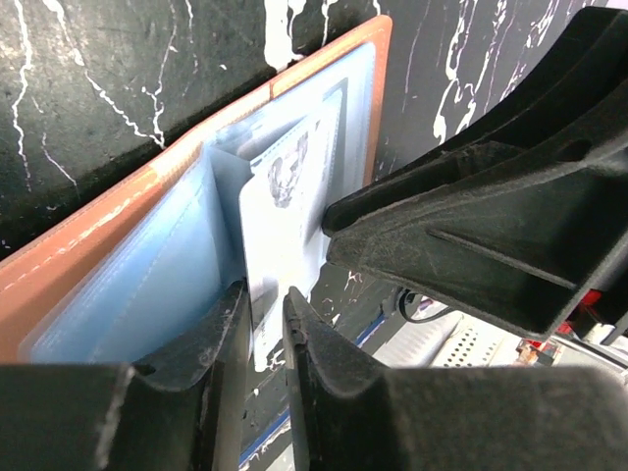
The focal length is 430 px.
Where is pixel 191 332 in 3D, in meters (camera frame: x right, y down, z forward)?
(-0.028, 0.022, 0.095)

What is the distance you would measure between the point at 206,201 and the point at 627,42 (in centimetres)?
14.6

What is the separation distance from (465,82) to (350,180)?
126mm

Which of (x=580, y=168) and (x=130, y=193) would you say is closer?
(x=130, y=193)

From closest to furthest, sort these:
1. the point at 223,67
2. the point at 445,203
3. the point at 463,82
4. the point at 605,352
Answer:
the point at 223,67
the point at 445,203
the point at 463,82
the point at 605,352

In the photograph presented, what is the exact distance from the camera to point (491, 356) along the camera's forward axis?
2.801 ft

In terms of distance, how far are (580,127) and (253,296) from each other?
0.361 ft

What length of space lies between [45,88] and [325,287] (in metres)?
0.18

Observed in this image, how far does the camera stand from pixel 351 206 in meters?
0.17

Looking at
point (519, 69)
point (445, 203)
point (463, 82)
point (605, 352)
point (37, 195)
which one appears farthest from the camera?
point (605, 352)

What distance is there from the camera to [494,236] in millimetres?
146

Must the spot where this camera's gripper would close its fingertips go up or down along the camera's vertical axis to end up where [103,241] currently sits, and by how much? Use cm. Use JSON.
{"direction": "up", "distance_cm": 1.8}

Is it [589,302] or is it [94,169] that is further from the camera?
[589,302]

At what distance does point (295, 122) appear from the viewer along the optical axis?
0.14 metres

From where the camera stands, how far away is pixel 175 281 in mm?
125

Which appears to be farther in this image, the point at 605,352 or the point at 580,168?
the point at 605,352

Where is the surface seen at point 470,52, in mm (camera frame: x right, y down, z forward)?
(86, -101, 243)

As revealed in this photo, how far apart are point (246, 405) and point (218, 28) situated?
19.7 centimetres

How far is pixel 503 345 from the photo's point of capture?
875 mm

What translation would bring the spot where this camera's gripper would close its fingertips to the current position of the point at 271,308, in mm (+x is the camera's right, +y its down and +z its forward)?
(1, 8, 10)

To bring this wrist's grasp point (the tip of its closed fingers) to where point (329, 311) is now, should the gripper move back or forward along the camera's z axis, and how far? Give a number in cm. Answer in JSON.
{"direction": "forward", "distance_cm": 11.2}

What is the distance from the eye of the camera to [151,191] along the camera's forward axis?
0.341ft

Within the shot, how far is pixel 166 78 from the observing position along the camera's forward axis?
97 mm

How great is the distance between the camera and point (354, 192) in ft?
0.56

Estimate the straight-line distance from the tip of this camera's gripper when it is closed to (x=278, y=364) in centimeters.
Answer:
10.2

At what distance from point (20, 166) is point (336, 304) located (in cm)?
20.8

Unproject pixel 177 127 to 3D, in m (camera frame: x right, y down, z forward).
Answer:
(-0.035, -0.028, 0.106)
